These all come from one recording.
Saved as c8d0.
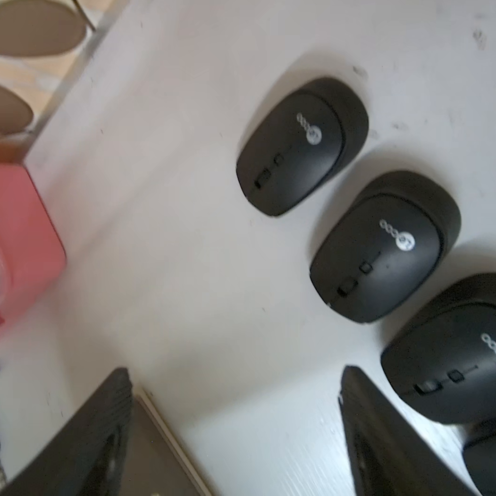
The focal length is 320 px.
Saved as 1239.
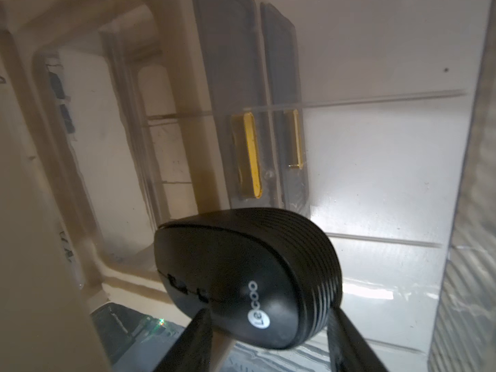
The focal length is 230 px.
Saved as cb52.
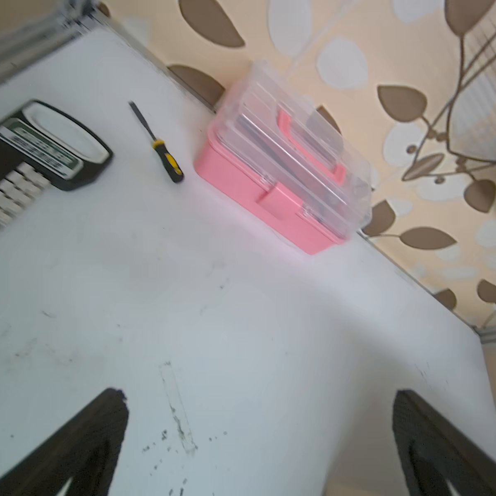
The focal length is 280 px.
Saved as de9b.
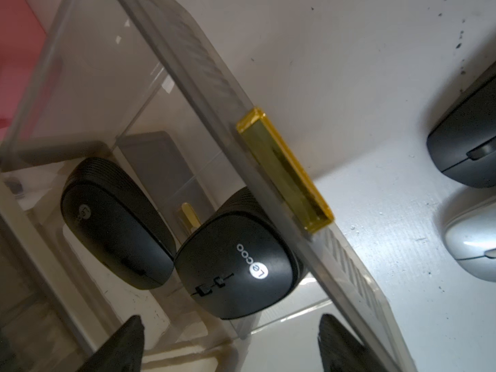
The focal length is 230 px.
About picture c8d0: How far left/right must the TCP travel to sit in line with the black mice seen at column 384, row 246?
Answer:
87 millimeters to the right.
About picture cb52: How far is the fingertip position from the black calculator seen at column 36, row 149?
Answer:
About 333 millimeters.
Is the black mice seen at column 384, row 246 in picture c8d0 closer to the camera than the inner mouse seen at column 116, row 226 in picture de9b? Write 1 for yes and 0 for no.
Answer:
0
